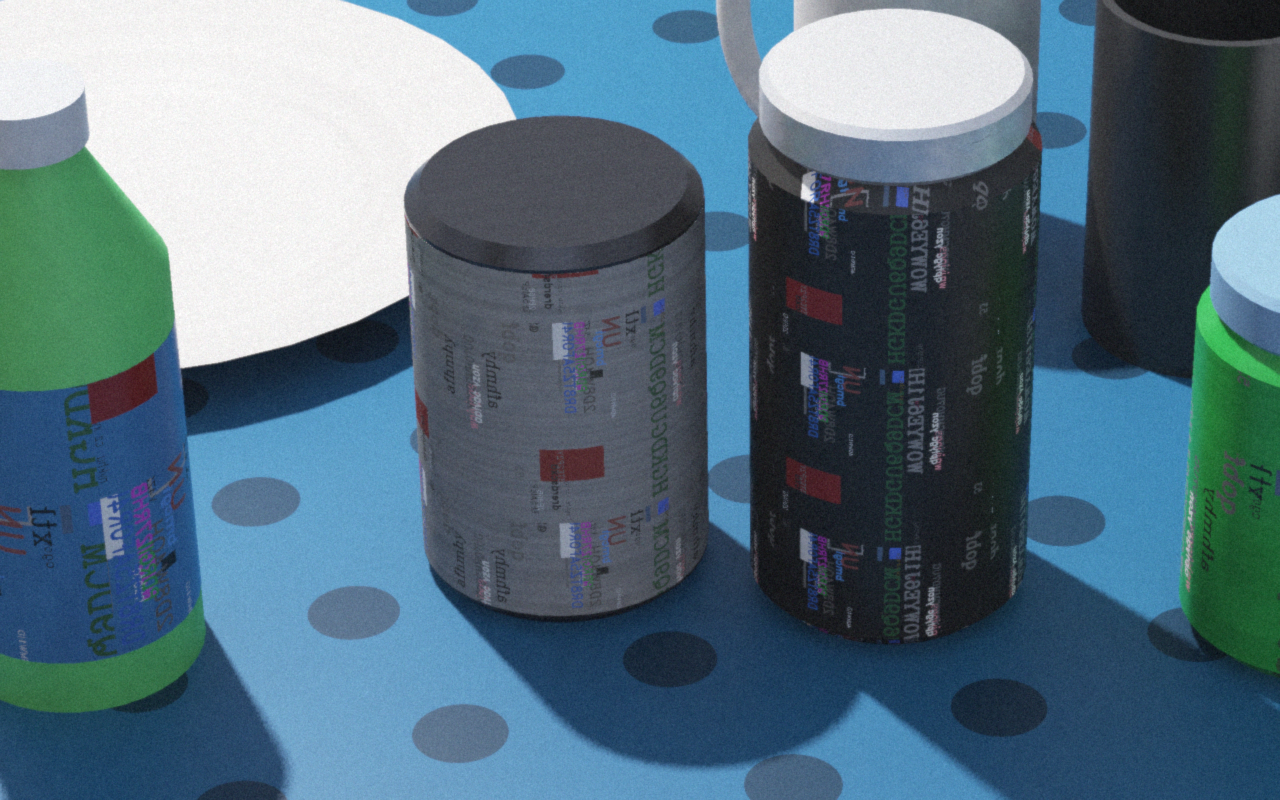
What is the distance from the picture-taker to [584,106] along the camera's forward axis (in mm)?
1237

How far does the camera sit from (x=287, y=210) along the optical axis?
1.177m

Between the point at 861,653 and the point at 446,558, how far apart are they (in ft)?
0.355

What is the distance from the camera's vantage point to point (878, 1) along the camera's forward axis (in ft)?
3.561

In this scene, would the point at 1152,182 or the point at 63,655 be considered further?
the point at 1152,182

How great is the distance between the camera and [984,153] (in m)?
0.923

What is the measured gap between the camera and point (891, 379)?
945mm

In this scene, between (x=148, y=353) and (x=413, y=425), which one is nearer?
(x=148, y=353)

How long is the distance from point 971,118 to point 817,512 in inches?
4.44

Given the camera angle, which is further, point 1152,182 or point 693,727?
point 1152,182

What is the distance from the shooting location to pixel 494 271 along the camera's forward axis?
0.948 m

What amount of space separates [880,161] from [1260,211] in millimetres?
104

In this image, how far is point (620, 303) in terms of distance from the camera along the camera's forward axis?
95.4cm

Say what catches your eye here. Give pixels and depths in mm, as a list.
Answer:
- can (560, 365): 959 mm

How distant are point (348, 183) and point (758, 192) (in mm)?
273

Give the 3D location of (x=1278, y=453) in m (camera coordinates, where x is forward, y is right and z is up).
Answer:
(0.939, 0.151, -0.013)

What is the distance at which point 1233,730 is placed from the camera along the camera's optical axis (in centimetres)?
96.2

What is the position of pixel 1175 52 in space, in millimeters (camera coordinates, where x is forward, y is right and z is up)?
(1046, 141, 92)
